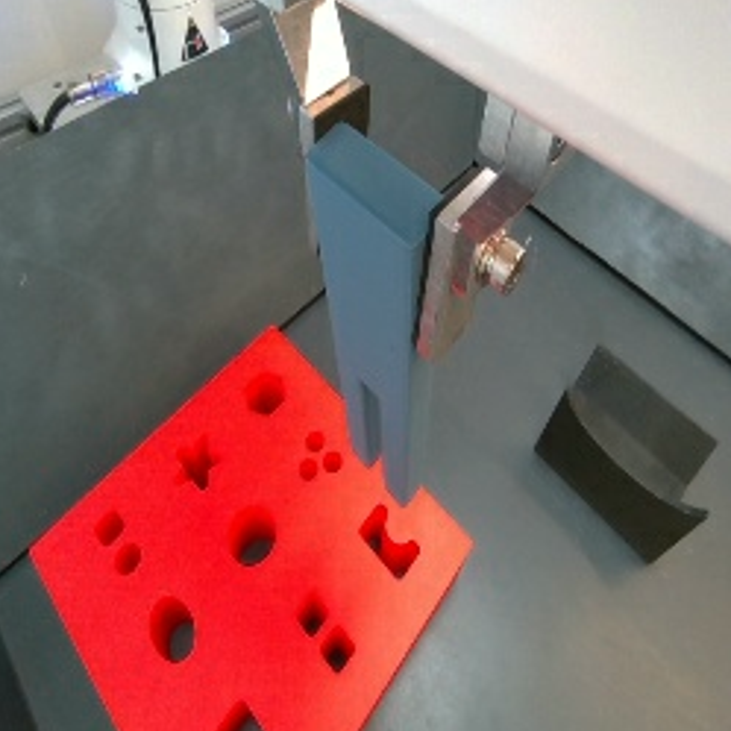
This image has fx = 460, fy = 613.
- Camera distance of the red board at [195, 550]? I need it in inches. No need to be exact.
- 13 in
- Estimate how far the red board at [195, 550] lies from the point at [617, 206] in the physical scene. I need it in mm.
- 509 mm
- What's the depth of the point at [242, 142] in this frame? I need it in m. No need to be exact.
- 0.44 m
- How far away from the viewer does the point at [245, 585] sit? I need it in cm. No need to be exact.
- 32 cm
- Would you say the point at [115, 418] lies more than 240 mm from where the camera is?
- yes
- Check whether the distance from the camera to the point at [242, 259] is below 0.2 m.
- no
